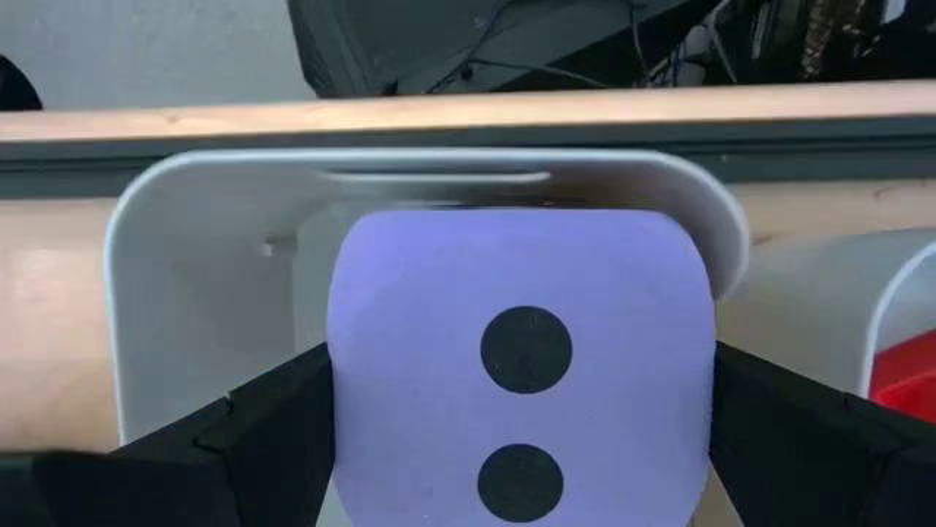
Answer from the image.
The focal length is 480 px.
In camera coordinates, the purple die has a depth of 8.8 cm.
